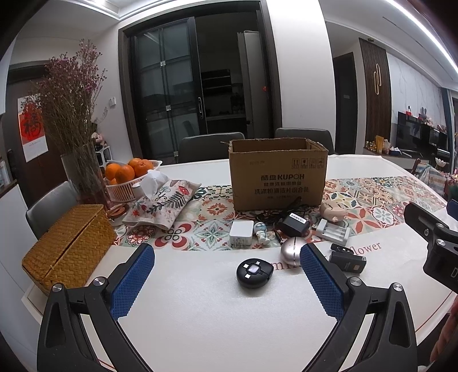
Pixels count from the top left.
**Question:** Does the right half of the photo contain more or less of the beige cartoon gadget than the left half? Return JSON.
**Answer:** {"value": "more"}

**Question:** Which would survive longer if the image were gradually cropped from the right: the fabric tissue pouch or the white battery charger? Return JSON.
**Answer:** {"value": "the fabric tissue pouch"}

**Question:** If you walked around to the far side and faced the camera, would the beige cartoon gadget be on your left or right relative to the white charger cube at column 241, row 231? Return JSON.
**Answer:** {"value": "left"}

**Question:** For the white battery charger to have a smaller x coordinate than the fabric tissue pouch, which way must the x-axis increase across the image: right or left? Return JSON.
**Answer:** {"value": "left"}

